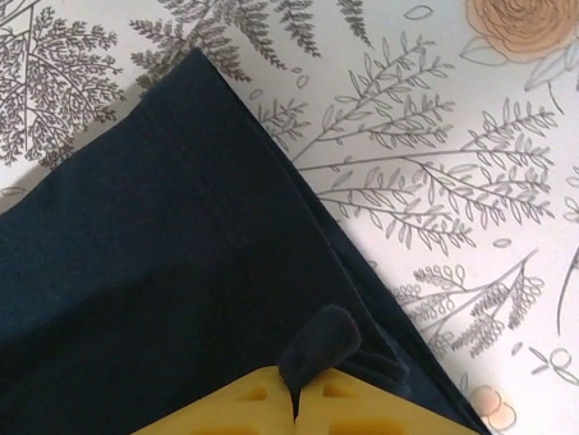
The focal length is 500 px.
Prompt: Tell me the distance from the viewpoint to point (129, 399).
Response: around 6.8 inches

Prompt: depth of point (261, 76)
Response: around 6.8 inches

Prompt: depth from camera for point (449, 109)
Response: around 6.7 inches

